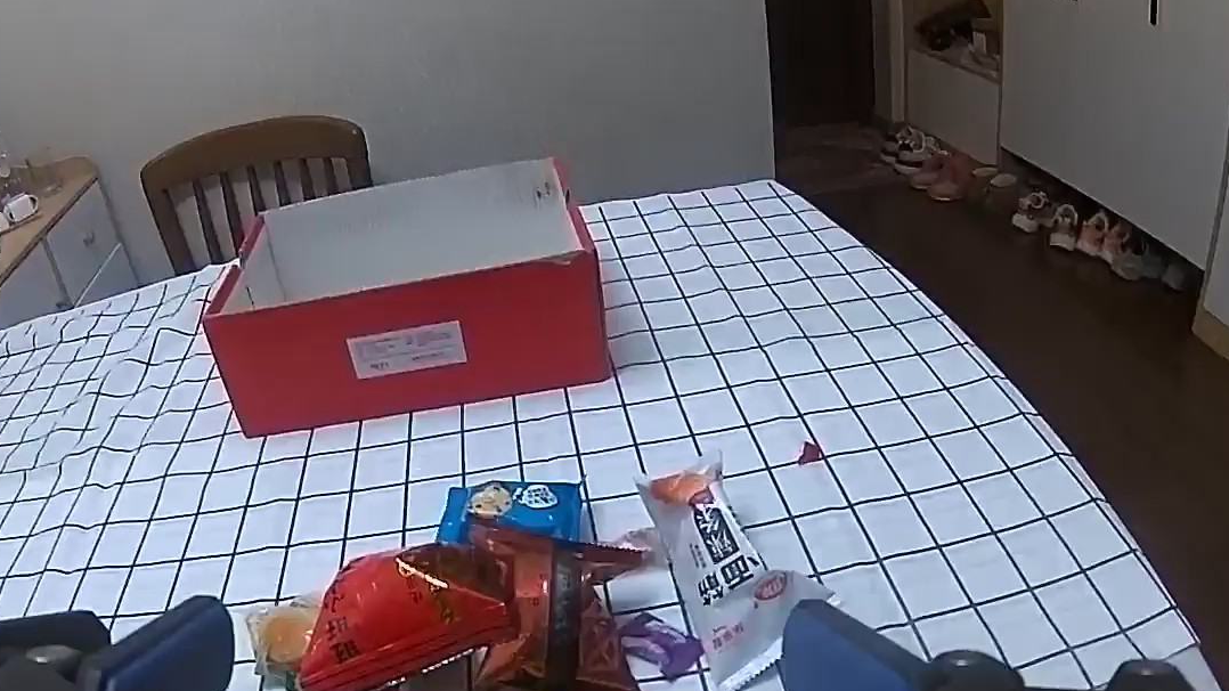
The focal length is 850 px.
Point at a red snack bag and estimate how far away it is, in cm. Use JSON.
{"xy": [413, 610], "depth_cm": 37.3}
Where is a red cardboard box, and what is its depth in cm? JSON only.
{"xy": [431, 292], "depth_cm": 54.7}
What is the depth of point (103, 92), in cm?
131.0
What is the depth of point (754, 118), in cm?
149.7
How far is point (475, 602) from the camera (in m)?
0.37
